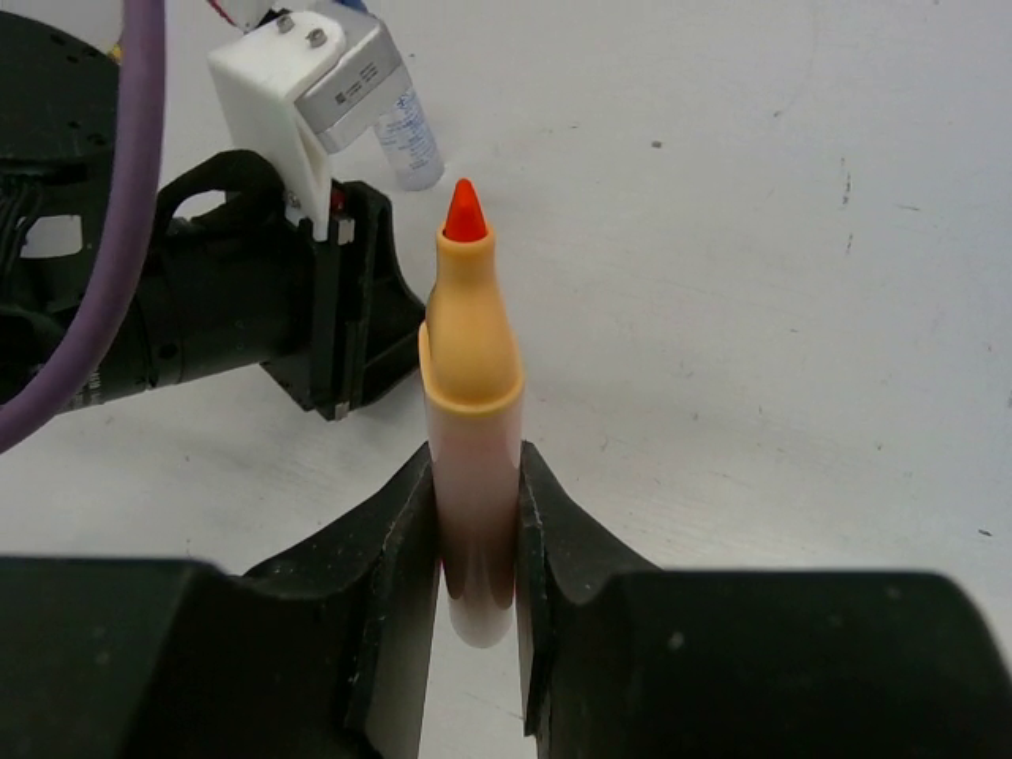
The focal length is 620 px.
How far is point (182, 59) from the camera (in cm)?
51.8
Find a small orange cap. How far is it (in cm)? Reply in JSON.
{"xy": [465, 220], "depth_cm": 7.3}
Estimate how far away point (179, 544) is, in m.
0.332
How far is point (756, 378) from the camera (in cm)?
30.7
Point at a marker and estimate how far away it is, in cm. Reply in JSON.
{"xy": [468, 354], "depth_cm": 8.2}
